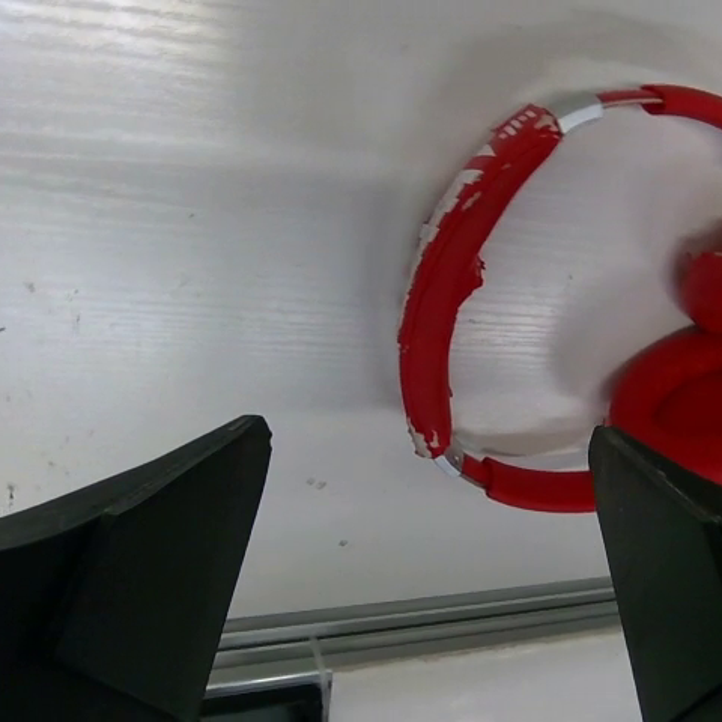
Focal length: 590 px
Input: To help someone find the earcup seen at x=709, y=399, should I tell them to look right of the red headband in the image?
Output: yes
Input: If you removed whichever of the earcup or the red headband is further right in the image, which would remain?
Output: the red headband
